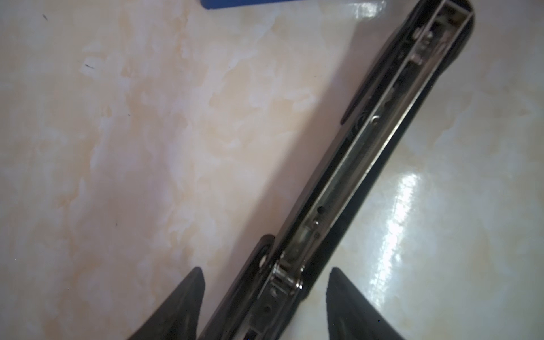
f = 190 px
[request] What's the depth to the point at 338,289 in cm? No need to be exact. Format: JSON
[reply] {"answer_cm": 8}
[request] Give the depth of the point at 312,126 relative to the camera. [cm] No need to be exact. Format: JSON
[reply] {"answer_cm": 11}
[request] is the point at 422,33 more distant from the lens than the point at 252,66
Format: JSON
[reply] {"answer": false}
